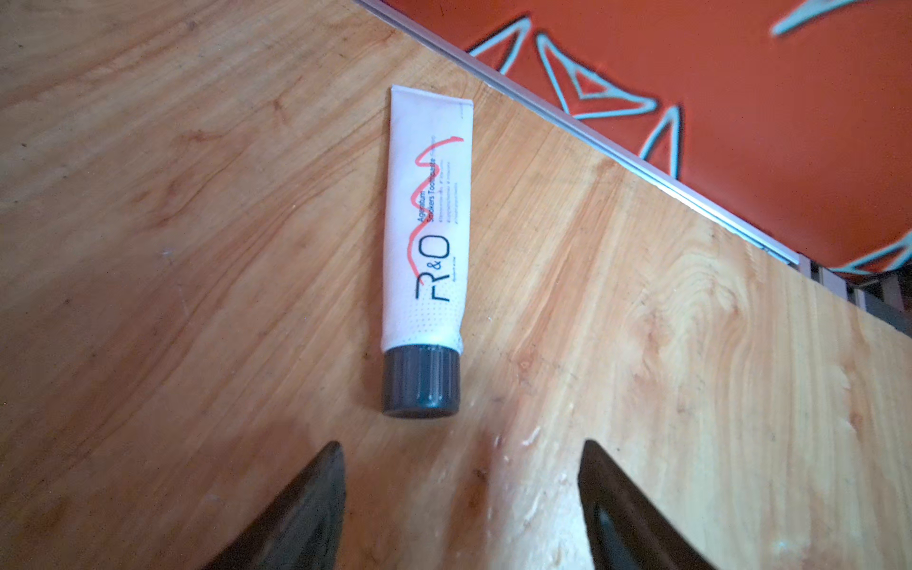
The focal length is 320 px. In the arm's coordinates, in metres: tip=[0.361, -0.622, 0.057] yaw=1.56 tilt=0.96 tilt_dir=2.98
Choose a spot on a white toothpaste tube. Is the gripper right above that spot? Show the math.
White toothpaste tube: pixel (423, 222)
Where the gripper would land: (441, 458)
Gap right in the image ≈ -0.013 m
Gap up in the image ≈ 0.087 m
Image right, in the arm's axes = (cos(yaw), sin(yaw)) = (cos(1.56), sin(1.56)) = (0.011, 1.000)
Image up, in the arm's axes = (-sin(yaw), cos(yaw)) = (-1.000, 0.011)
Move = gap right · image right + gap up · image up = -0.013 · (0.011, 1.000) + 0.087 · (-1.000, 0.011) = (-0.087, -0.012) m
Goal = tip + move = (0.361, -0.622) + (-0.087, -0.012) = (0.274, -0.634) m
Length of the move = √((-0.087)² + (-0.012)²) = 0.088 m
Lined up (within 0.02 m)? 0.088 ≥ 0.02, so no
